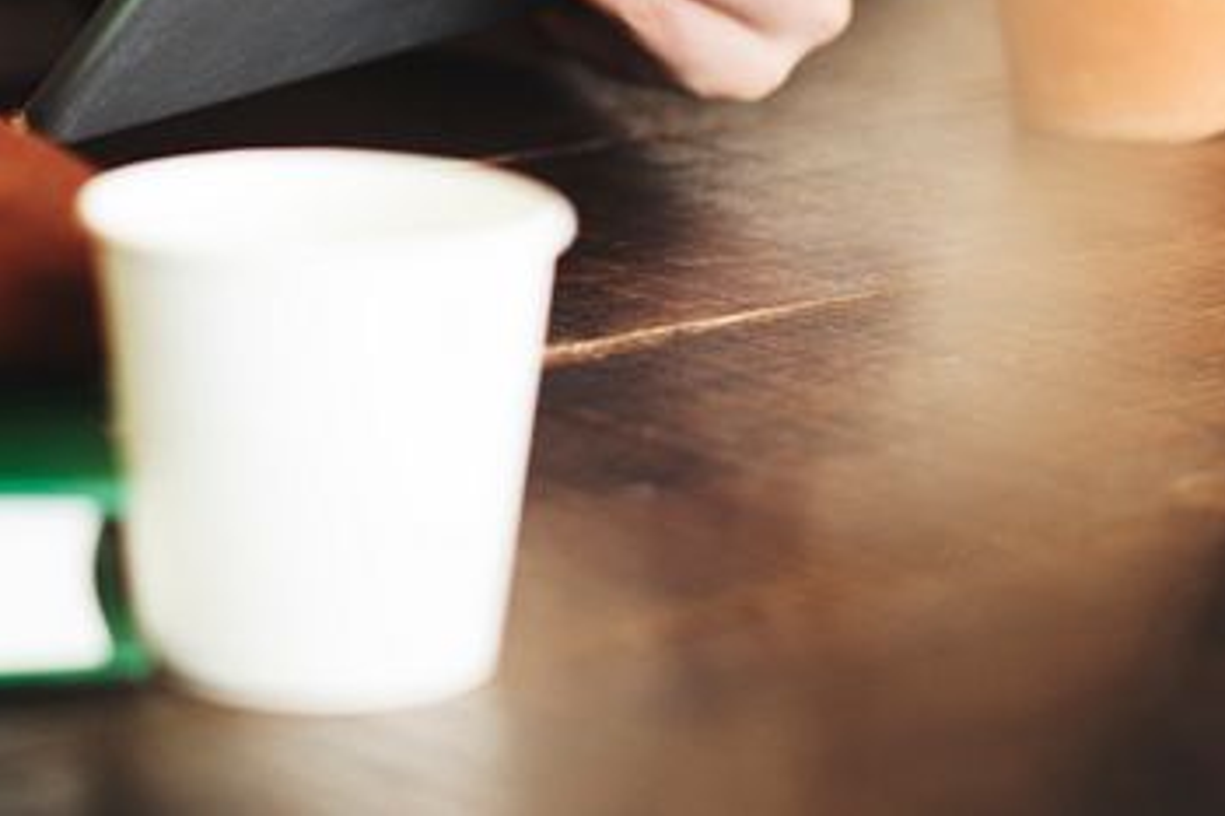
[request] how far apart point x=351, y=194 and the white paper cup seen at x=327, y=415
Answer in centimeters. Return JSON.
[reply] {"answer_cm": 5.1}
[request] distance point x=376, y=390 and point x=393, y=509
Answer in centimeters. Return JSON.
[reply] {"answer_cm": 2.0}
[request] what is distance of the white paper cup to the camera
Answer in centimeters. Return JSON.
[reply] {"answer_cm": 67.9}
